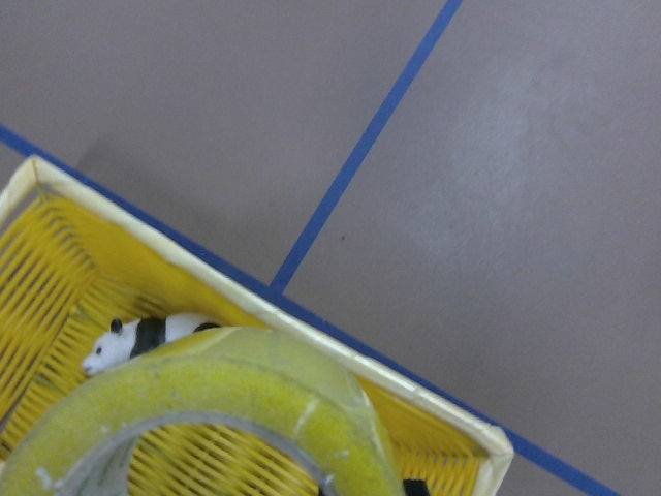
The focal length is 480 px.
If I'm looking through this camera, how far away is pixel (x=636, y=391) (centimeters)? 33.8 centimeters
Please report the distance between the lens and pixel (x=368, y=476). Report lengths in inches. 4.6 inches
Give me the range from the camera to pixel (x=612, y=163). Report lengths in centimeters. 38.9 centimeters
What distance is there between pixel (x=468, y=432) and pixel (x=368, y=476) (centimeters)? 13.0 centimeters
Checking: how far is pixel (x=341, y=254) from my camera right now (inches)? 14.2 inches
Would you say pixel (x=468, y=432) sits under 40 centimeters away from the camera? yes
